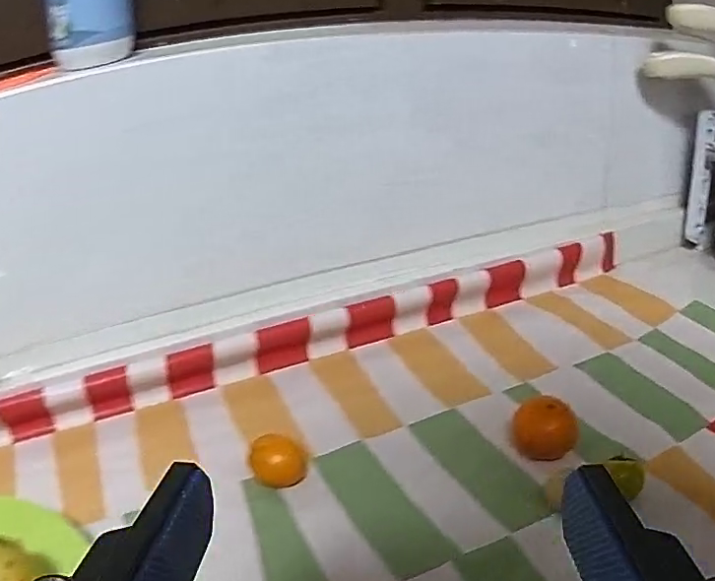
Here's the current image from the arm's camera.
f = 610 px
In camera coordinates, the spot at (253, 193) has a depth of forty-three centimetres.
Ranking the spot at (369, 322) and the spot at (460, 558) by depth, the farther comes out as the spot at (369, 322).
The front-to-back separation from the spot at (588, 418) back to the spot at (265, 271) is eight centimetres.
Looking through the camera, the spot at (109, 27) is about thirty-six centimetres away.
